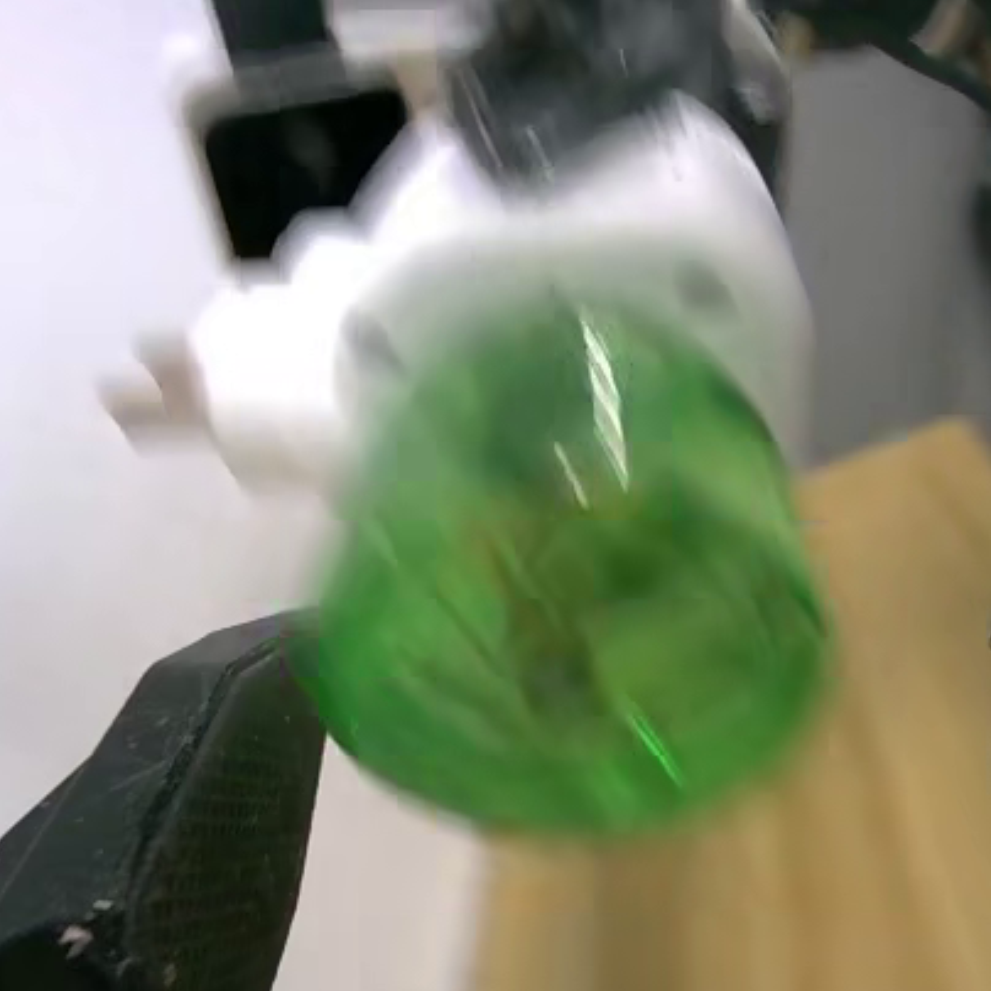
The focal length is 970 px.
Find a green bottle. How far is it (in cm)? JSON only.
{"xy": [575, 631], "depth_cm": 8.6}
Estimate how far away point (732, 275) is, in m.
0.107
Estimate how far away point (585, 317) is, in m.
0.101
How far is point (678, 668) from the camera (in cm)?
8.6
